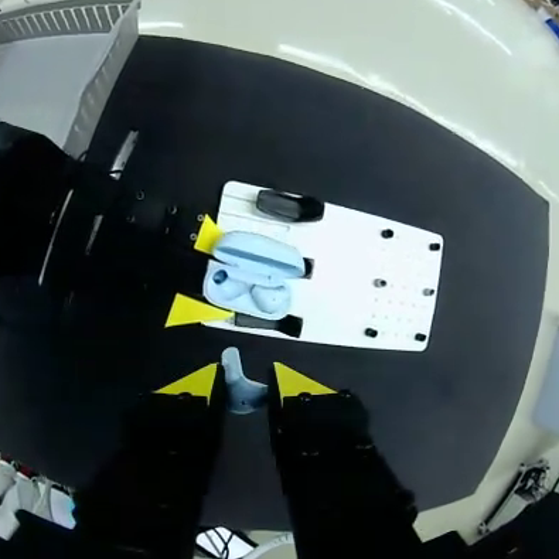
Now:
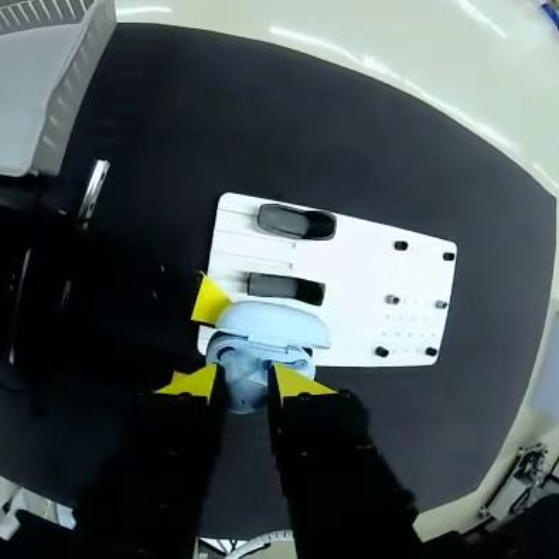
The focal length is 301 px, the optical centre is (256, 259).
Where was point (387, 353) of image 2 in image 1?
[376, 334]
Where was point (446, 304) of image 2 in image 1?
[434, 292]
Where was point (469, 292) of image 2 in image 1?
[458, 285]
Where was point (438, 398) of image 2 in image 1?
[429, 387]
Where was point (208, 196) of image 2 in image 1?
[215, 183]
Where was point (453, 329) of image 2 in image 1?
[442, 318]
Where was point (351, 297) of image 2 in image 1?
[340, 277]
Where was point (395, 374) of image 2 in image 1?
[385, 358]
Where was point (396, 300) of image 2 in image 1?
[384, 284]
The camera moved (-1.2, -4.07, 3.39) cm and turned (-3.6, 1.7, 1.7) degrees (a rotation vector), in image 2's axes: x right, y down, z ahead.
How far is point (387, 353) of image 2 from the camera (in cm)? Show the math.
Same point in image 1: (376, 334)
Lens distortion: too large to triangulate
Estimated depth: about 29.6 cm
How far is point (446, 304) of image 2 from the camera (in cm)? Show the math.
Same point in image 1: (434, 292)
Lens distortion: too large to triangulate
Estimated depth: about 31.1 cm
